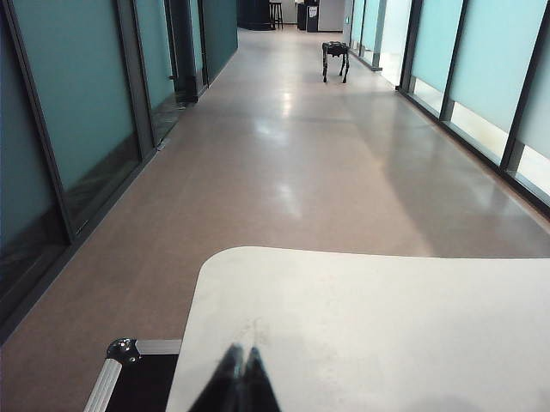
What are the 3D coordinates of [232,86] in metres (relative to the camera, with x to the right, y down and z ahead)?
(-0.615, -1.497, 4.827)

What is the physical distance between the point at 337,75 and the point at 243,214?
365.2 centimetres

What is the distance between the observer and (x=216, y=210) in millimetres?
2222

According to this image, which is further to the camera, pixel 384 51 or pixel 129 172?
pixel 384 51

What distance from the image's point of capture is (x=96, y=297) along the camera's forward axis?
5.262 feet

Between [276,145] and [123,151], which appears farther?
[276,145]

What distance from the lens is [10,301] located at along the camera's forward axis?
58.17 inches

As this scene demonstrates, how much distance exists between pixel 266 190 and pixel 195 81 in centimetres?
229.8

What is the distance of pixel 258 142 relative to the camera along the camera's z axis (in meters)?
3.224

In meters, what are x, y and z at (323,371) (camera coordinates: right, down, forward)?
(0.031, 0.122, 0.291)

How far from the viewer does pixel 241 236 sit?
197.8 cm

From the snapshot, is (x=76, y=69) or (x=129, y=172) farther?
(x=129, y=172)

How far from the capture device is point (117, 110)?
2495 millimetres

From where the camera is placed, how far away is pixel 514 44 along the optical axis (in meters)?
2.370

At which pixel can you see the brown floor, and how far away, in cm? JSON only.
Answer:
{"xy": [284, 154], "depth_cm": 296.8}

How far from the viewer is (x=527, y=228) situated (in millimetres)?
2043

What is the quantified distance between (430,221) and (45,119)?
76.36 inches

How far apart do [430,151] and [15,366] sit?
284.2 centimetres
